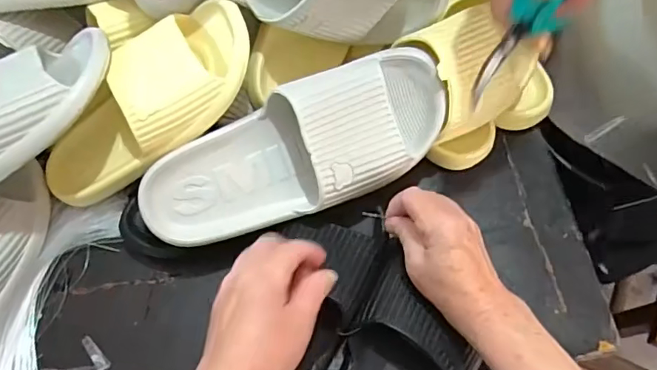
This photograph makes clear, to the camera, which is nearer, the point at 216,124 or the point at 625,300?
the point at 216,124

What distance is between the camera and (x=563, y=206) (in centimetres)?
53.4

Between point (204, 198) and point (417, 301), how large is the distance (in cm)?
20.3

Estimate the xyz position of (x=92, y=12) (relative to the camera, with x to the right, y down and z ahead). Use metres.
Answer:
(-0.228, -0.166, 0.484)

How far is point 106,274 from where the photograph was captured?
0.494m

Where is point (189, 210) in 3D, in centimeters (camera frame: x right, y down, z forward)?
(-12.4, 2.3, 44.9)

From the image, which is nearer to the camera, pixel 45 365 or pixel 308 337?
pixel 308 337

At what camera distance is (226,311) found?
32.3 cm

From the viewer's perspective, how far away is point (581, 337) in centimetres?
48.0

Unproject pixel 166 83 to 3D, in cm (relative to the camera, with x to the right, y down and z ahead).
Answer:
(-13.6, -8.5, 42.5)

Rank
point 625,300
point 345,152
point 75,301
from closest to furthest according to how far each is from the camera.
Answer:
point 345,152
point 75,301
point 625,300

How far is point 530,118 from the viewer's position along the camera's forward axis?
0.550 meters

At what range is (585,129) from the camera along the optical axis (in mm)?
630

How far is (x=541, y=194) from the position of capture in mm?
537

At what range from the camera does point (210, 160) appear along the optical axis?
0.450 m

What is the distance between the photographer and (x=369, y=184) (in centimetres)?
45.2

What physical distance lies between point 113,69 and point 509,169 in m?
0.394

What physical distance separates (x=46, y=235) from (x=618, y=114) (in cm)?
61.2

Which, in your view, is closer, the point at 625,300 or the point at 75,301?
the point at 75,301

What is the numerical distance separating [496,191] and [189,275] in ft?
1.043

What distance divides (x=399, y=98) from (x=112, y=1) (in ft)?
0.965

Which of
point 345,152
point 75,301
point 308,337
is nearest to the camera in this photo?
point 308,337

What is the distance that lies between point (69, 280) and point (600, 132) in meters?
0.594
